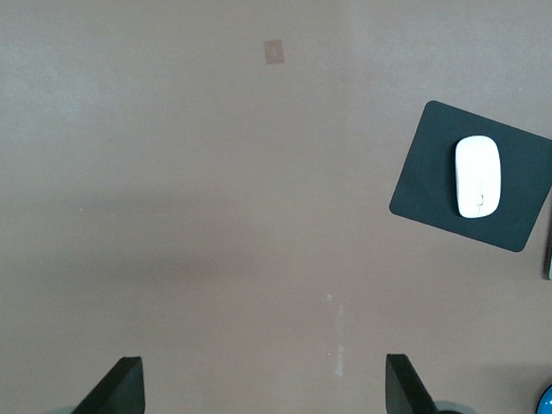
Prompt: Checking: how far is point [353, 235] from my camera right now? Measure in m.
Response: 0.582 meters.

Prompt: What's the camera's distance to point [13, 187]? Measure in m.
Response: 0.591 meters.

Prompt: For this image, determine the depth of point [118, 222]. Measure in m.
Response: 0.594 meters.

Prompt: Judging from the image, how far is point [87, 199] from point [353, 235]? Measure in m.
Response: 0.380 meters.

Prompt: What's the distance from my viewpoint to point [259, 277]? Measure in m.
Response: 0.601 meters.

Prompt: Range to point [152, 215]? Measure in m.
Response: 0.589 meters.

